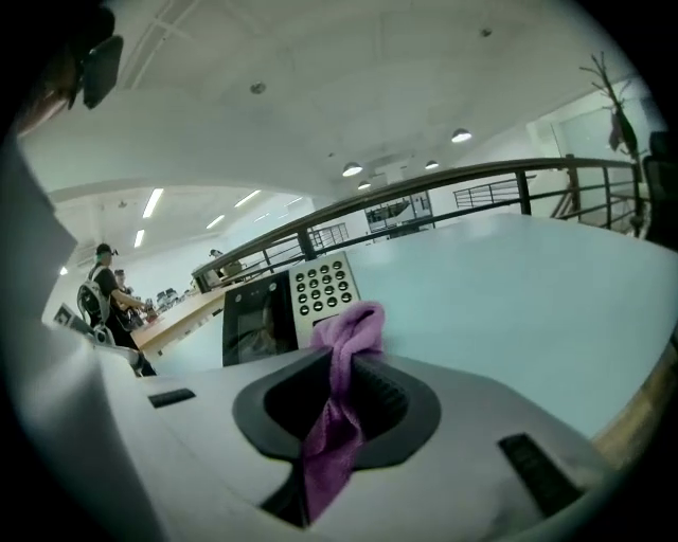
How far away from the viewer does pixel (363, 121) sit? Approximately 2889 mm.
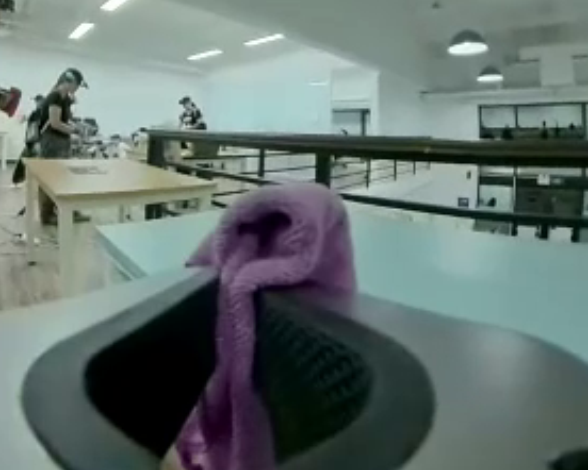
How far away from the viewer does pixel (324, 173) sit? Approximately 1381 mm.
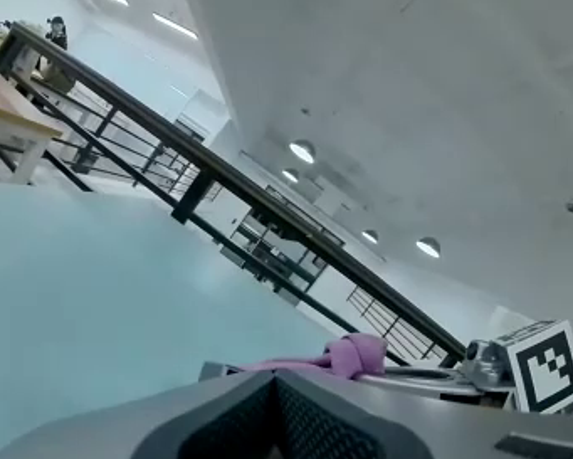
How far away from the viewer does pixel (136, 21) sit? Approximately 3991 mm.
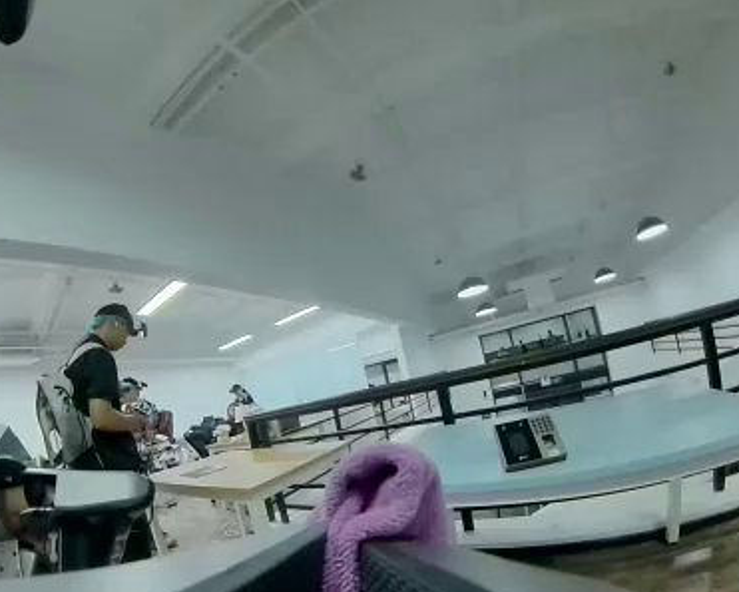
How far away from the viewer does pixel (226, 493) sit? Approximately 948 mm.
